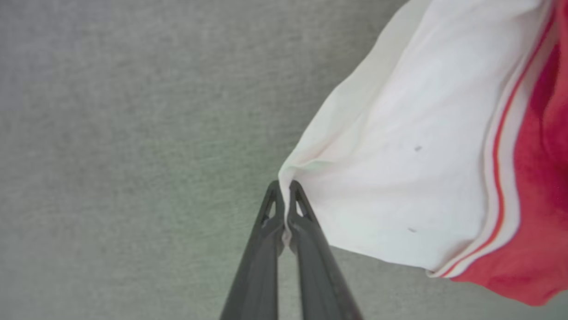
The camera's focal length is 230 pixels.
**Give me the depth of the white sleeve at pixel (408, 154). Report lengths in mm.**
Looks like 101 mm.

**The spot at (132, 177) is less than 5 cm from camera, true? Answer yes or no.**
no

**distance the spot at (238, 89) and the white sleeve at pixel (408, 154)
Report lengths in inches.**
Roughly 3.2 in.

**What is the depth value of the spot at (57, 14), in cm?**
About 9.9 cm.

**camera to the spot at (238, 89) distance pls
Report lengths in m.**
It's about 0.103 m away.

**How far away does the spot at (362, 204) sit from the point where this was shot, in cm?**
Estimated at 10.6 cm.

